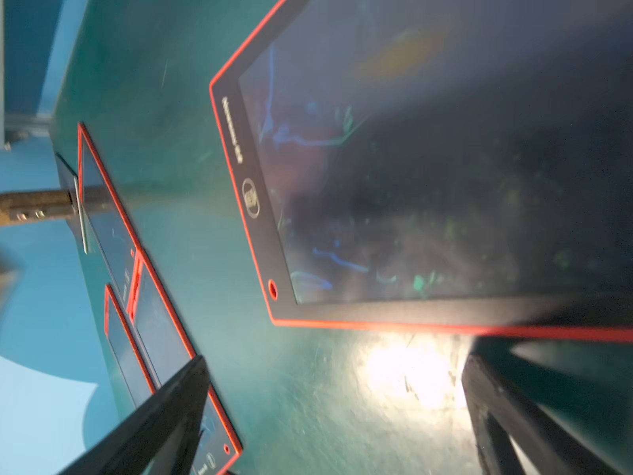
Q: How far apart, point to point, are point <25, 52> and the red-framed writing tablet @ <442, 186> in millimeters? No need to be exact. Digits only.
A: 585
Q: Which is the more distant of the red-framed writing tablet @ <442, 186> and point <363, 288>?
A: point <363, 288>
Q: Camera distance of point <202, 371> in millimeters? No need to be exact. Digits only.
A: 91
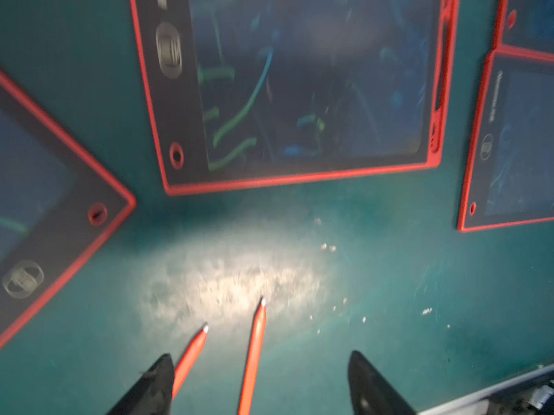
Q: How far apart, point to point, are the green mat @ <382, 272> and point <125, 195> in millimeters? No need to be exact. Digits only.
A: 212
Q: Which is the more distant of point <472, 98> and point <74, 180>?
A: point <472, 98>
Q: Camera distance of the green mat @ <382, 272> in millimeters? No need to be exact. Digits only.
A: 214
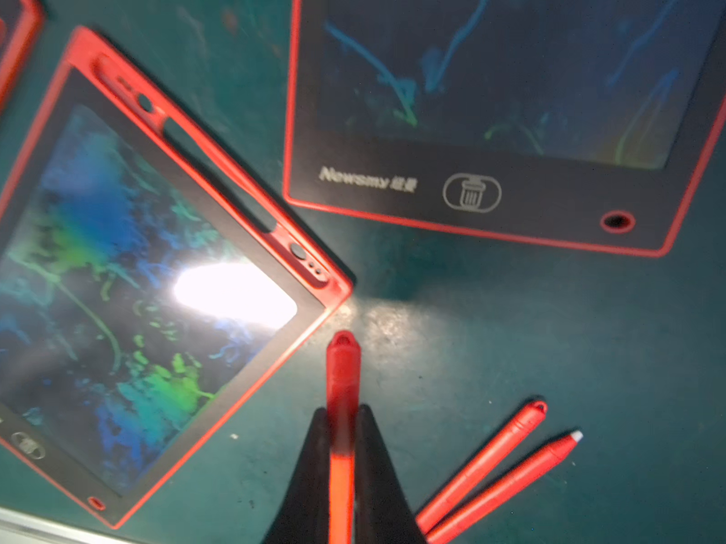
Q: How far apart, point to point, are the scribbled writing tablet @ <121, 302> and point <605, 155> in millimeters? No need to be exact. Digits only.
A: 216
Q: Which is the more distant of the red stylus @ <343, 366> and the scribbled writing tablet @ <121, 302>?
A: scribbled writing tablet
Q: Camera distance of point <439, 458> in millimeters? No need to be exact. Digits only.
A: 163
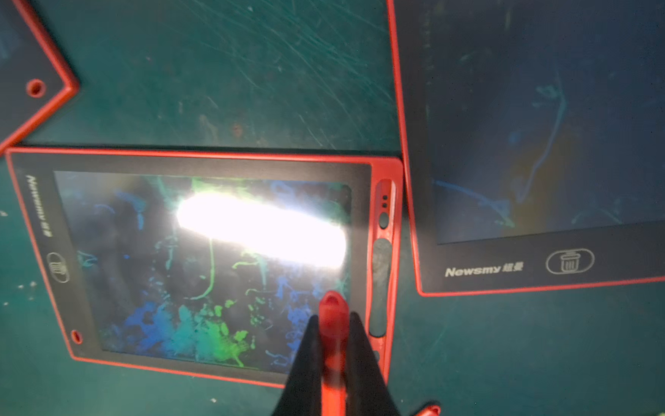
Q: How far apart, point to point, are the red-framed writing tablet @ <208, 272> and point <109, 3> in millimeters? No need to be exact. Digits only.
A: 139
Q: Which is the more distant of the red-framed writing tablet @ <208, 272> and the red stylus @ <333, 309>?
A: red-framed writing tablet
Q: Camera distance of point <90, 282> in millimeters? No need to be exact. Digits only.
A: 170
